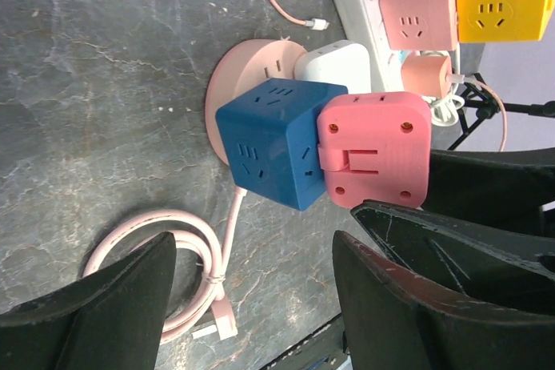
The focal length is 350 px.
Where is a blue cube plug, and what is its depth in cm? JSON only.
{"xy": [266, 120], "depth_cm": 18.9}
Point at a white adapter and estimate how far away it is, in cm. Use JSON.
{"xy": [337, 64], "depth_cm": 24.3}
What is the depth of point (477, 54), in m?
0.655
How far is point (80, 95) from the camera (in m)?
0.183
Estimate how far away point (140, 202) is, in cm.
22.8
